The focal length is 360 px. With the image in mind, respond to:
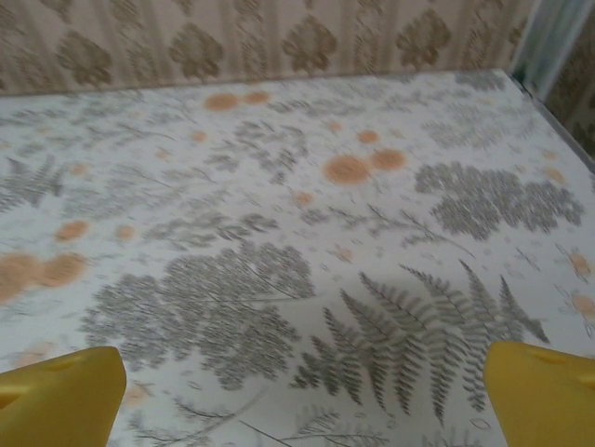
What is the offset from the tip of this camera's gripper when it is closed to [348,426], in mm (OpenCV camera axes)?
(24, 72, 98)

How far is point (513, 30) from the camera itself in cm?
44.4

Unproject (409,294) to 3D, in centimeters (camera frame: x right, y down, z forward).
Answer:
(7.3, 4.8, 24.2)

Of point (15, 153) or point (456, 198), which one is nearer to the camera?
point (456, 198)

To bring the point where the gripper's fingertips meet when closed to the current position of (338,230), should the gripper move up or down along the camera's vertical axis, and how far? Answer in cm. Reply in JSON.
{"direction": "up", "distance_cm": 3.0}

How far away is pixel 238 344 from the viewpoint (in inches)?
8.82

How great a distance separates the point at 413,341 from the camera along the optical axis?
0.724ft

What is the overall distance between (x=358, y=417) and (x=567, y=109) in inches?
17.35

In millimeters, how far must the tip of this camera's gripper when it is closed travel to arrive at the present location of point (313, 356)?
132

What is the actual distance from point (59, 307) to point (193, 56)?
0.340 m

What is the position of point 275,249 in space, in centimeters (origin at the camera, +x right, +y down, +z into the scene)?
(-1.8, 1.9, 27.2)

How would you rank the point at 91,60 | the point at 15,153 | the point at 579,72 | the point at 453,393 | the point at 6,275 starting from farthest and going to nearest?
the point at 91,60 → the point at 579,72 → the point at 15,153 → the point at 6,275 → the point at 453,393

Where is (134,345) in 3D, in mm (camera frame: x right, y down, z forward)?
(-104, 77, 226)

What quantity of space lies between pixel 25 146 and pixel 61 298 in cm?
21.5

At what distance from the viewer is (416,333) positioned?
0.224 metres

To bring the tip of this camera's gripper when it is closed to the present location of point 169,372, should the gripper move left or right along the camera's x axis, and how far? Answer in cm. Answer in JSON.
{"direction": "left", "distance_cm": 7.9}

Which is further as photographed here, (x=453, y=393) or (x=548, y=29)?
(x=548, y=29)

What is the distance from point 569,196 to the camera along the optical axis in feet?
0.967

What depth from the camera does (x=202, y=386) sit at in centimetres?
20.8

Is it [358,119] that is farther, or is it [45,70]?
[45,70]

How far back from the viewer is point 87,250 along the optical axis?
278 millimetres

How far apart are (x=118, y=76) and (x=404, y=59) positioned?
37.2 cm

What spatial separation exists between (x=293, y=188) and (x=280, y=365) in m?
0.152

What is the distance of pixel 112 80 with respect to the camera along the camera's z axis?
47.1cm

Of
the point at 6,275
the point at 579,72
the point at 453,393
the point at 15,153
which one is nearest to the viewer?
the point at 453,393

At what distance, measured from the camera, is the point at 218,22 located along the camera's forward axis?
16.75 inches

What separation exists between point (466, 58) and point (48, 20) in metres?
0.510
